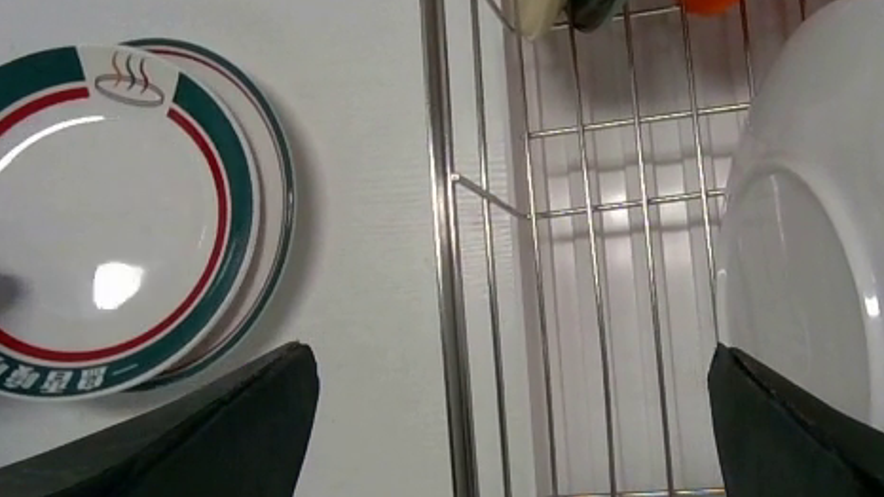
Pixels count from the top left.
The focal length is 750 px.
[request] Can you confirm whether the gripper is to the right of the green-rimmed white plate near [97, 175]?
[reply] Yes.
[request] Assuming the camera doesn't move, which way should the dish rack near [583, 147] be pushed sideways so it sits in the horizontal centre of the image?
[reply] Left.
